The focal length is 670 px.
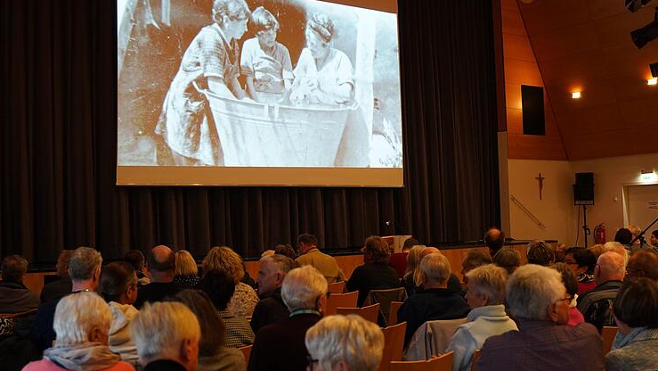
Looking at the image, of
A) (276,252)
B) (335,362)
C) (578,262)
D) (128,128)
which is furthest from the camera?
(128,128)

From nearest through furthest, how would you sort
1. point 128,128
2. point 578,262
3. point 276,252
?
1. point 578,262
2. point 276,252
3. point 128,128

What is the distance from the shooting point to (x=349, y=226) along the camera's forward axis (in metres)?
11.0

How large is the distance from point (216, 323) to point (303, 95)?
296 inches

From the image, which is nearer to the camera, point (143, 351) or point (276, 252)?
point (143, 351)

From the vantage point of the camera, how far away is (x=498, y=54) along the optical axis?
1299 cm

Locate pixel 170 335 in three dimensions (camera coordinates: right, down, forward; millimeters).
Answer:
(-486, 460, 2046)

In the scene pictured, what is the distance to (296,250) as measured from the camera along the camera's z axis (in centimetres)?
1022

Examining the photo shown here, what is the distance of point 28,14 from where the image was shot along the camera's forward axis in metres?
8.35

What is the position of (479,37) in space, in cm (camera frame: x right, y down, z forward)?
(291, -287, 1295)

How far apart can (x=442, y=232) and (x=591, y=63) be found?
4.34 meters

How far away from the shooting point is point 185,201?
368 inches

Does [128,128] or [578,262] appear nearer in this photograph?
[578,262]

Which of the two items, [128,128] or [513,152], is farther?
[513,152]

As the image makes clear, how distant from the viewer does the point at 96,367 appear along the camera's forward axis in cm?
238

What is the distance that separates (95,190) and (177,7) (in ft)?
8.69

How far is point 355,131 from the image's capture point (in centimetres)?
1035

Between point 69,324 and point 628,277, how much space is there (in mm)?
3401

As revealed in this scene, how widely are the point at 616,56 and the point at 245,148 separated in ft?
23.9

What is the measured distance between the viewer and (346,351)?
6.64ft

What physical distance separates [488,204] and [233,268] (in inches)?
359

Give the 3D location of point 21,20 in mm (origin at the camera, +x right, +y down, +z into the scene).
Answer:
(-3809, -2048, 8251)

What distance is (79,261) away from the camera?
395cm
